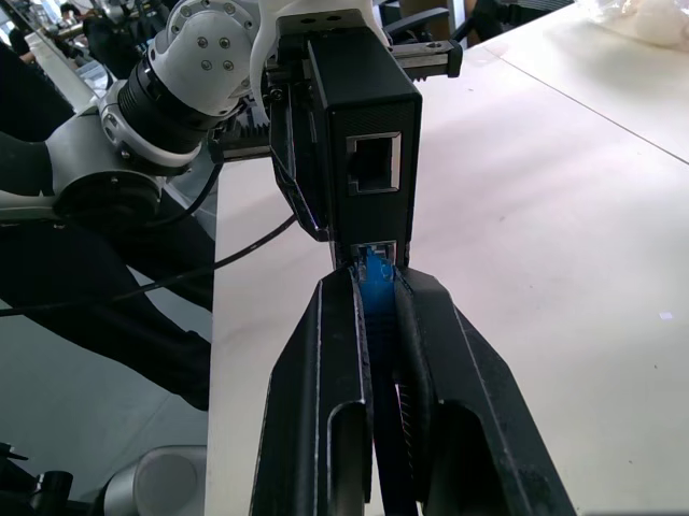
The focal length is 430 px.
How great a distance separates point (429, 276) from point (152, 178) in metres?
0.23

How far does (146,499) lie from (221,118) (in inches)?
14.22

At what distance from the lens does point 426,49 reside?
0.15 m

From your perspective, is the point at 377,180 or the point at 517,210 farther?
the point at 517,210

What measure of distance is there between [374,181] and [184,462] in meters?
0.43

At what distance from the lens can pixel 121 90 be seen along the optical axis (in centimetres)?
24.0

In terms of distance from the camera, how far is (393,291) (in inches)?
3.42

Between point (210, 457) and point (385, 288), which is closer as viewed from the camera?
point (385, 288)

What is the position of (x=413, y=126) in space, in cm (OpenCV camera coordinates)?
(1.6, -2.8, 8.9)

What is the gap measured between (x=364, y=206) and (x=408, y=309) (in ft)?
0.10

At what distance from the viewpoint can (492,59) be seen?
0.54 m

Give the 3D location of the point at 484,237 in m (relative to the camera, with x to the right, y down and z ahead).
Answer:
(0.111, -0.016, 0.322)

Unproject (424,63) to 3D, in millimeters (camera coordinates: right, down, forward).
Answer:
(31, -70, 151)

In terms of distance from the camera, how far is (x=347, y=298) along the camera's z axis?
0.08m

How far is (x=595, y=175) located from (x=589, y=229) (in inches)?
2.51

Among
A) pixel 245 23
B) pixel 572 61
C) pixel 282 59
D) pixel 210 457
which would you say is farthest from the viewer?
pixel 572 61

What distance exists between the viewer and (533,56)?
505 millimetres

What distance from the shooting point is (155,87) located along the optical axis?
0.22 meters

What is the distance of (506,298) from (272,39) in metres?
0.21

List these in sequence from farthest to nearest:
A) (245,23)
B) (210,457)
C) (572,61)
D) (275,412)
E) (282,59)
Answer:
(572,61), (210,457), (245,23), (282,59), (275,412)

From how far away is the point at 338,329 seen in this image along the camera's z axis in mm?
68

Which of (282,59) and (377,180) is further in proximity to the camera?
(282,59)

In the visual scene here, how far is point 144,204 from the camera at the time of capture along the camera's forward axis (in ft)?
0.90
